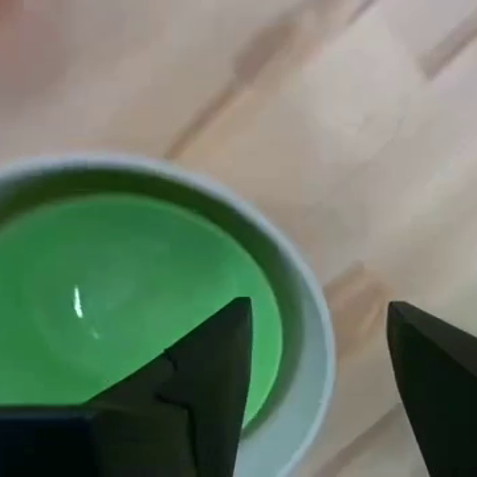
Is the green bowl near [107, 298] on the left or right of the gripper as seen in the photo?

left

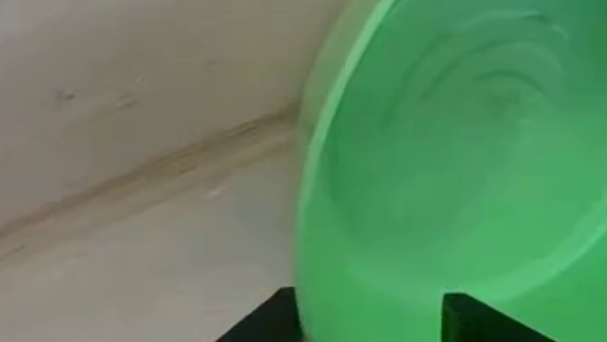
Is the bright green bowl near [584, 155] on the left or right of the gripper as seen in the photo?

right

